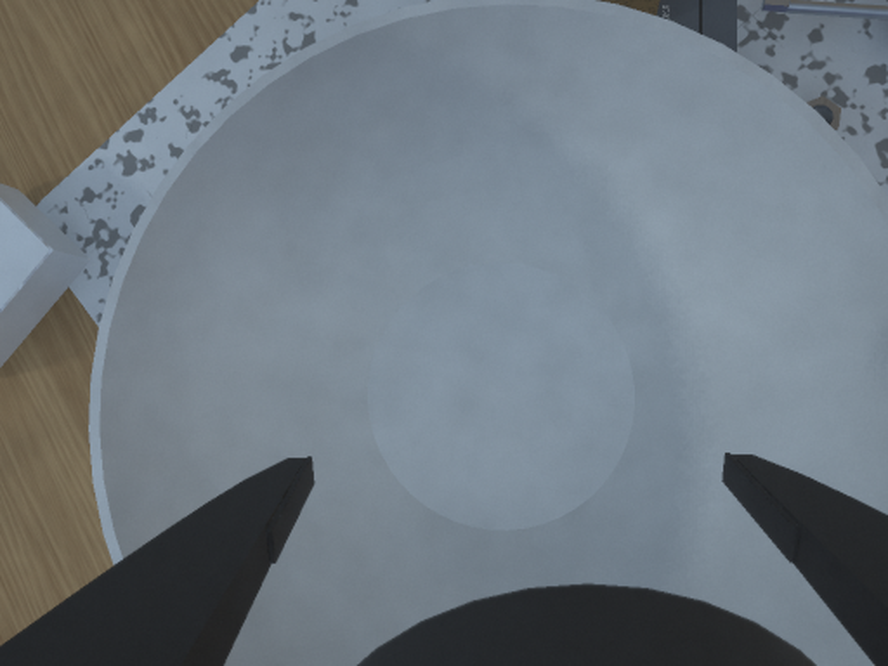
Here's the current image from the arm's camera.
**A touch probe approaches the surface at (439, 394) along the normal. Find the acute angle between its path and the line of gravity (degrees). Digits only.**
0

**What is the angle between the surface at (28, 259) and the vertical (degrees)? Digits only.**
89

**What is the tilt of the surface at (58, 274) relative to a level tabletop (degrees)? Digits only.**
90

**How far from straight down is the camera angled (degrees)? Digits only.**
8

